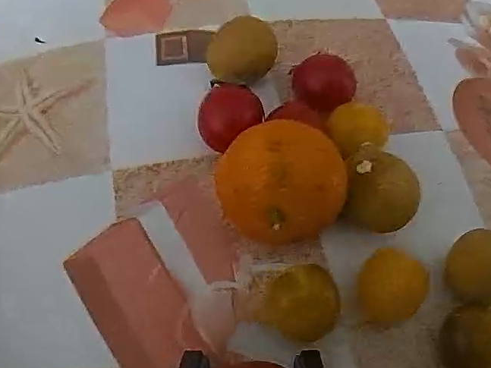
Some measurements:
**Question:** Which of these is tinier in real life, the small yellow fruit seen at <392, 282> or the big orange seen at <278, 183>?
**Answer:** small yellow fruit

**Question:** With respect to the tomato seen at <232, 108>, what is the relative position of the big orange seen at <278, 183> along the camera's left/right, up/down and forward/back axes? Use m.
**Answer:** 0.013 right, then 0.028 down, then 0.026 back

**Question:** Seen from the wrist camera, is moving the tomato seen at <232, 108> toward the small yellow fruit seen at <392, 282> a move to the right or to the left?
**Answer:** right

**Question:** To get to the tomato seen at <232, 108>, does the small yellow fruit seen at <392, 282> need to travel up or down in the frame?
**Answer:** up

